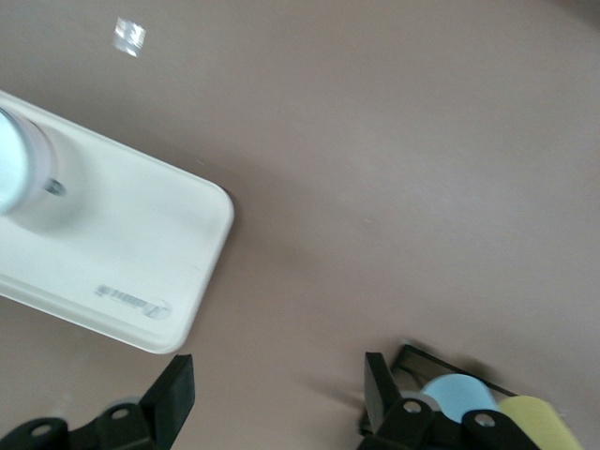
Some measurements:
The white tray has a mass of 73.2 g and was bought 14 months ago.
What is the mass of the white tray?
The white tray has a mass of 73.2 g.
Operator question: how far should I jog the arm left/right and up/down to center on the point at pixel x=14, y=168? Give it in cm. Count right and up as positive.
-27.0, +10.5
do i go right to grab the tray at pixel x=112, y=254?
no
What's the camera's distance to the point at pixel x=14, y=168? Give it in cm.
34.9
What is the lateral distance, with direction, from the gripper tips to the light blue cup at pixel x=464, y=394? Give it in cm. Positive means right.
+17.0
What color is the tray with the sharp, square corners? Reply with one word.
White, though its visible corners are rounded.
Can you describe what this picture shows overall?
A plain brownish-grey surface is seen from above, with a white round-cornered tray on the left holding a pale cup-like object. At the lower right, a black wire frame sits beside a light blue item and a yellow item, and a small shiny patch lies near the top left. Two black gripper fingers reach in from the bottom edge.
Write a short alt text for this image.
A robot gripper's black fingers above a brownish surface with a white tray and some pastel-colored items.
